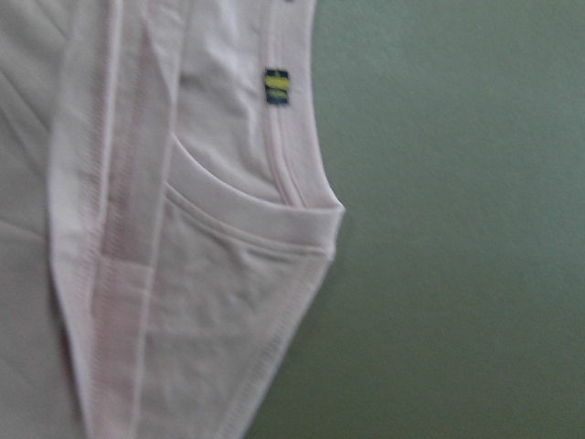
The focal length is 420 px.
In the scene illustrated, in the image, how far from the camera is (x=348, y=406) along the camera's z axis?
0.187 metres

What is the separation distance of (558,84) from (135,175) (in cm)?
22.5

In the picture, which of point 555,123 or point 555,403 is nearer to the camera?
point 555,403

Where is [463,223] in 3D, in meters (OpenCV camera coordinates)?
(0.084, 0.003, 0.209)

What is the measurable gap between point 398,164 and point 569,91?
112 millimetres

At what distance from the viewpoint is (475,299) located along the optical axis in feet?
0.670

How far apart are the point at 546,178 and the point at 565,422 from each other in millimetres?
120

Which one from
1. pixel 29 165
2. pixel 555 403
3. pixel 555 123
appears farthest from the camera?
pixel 555 123

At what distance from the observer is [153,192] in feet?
0.607

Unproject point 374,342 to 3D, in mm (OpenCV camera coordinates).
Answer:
(37, 57, 193)

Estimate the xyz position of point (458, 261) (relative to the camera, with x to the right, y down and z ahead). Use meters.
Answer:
(0.080, 0.021, 0.206)

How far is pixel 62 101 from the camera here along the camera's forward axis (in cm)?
18.4

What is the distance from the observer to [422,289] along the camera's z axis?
0.658 feet

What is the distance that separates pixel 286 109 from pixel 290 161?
25 millimetres

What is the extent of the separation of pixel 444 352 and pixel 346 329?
49 mm

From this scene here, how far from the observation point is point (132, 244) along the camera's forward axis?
180 mm

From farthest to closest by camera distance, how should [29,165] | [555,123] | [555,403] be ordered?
[555,123]
[555,403]
[29,165]

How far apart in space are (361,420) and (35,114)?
7.67 inches

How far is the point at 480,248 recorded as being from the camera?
209 mm

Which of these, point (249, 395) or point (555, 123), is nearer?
point (249, 395)

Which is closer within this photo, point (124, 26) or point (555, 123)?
point (124, 26)

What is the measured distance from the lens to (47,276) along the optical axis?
0.173 meters

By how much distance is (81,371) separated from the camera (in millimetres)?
169
